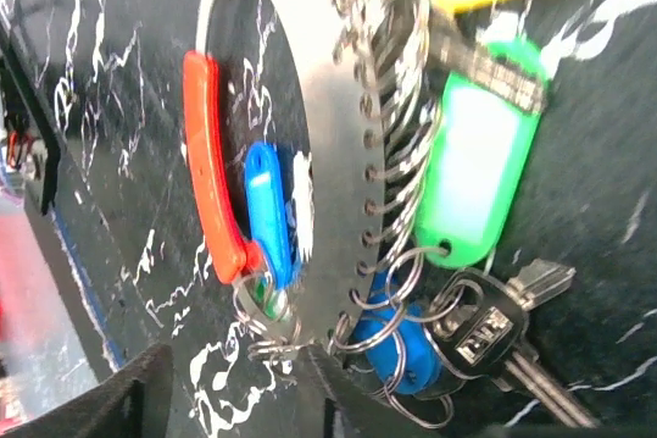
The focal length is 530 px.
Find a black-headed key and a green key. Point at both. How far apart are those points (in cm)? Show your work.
Black-headed key: at (479, 334), depth ≈ 12.2 cm
Green key: at (485, 133), depth ≈ 11.2 cm
Offset in the image plane ≈ 4.4 cm
Depth offset = 12.2 - 11.2 = 1.0 cm
Straight-line distance = √(offset in the image plane² + depth offset²) = √(4.4² + 1.0²) = 4.5 cm
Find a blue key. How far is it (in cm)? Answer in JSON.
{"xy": [263, 179], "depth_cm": 17.3}
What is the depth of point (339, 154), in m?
0.136
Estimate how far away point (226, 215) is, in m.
0.191
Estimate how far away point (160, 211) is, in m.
0.249
